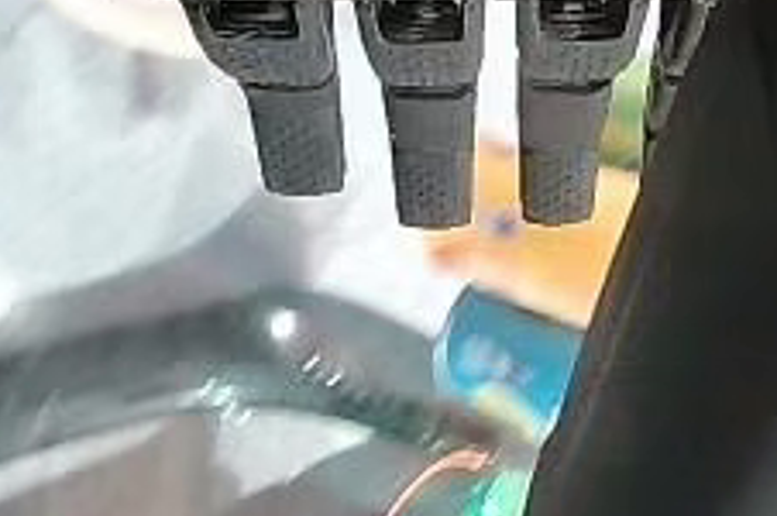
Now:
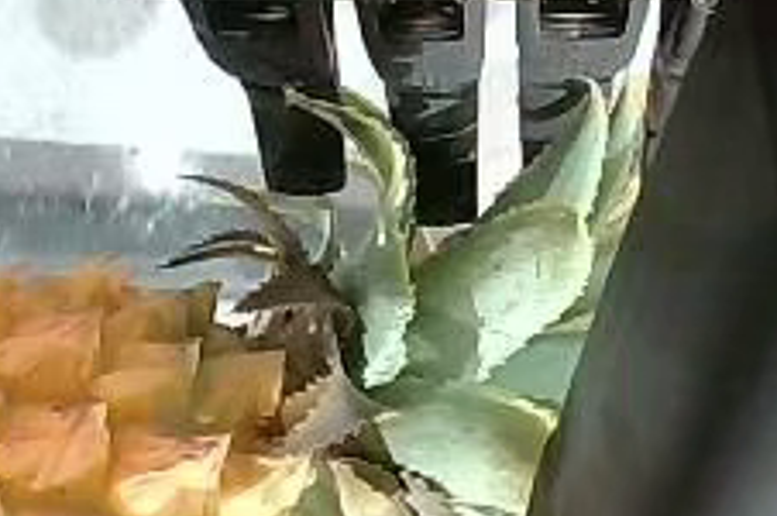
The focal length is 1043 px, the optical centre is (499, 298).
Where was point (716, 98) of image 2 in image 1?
on the gripper
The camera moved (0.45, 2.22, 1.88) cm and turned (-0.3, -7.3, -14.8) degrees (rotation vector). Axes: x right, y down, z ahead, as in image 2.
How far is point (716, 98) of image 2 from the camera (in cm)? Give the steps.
Same point in image 1: it moves with the camera, so can't triangulate
Estimated depth: about 5.8 cm
